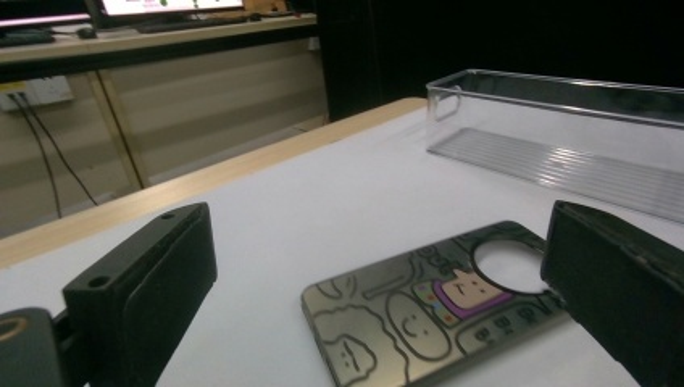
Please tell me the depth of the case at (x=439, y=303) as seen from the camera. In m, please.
I'd say 0.191 metres.
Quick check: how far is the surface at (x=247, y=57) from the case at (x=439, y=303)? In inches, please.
That's roughly 60.1 inches.
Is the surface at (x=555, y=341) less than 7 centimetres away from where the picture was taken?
No
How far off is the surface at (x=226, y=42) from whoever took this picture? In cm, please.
102.0 centimetres.
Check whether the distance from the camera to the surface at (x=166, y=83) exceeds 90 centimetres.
Yes
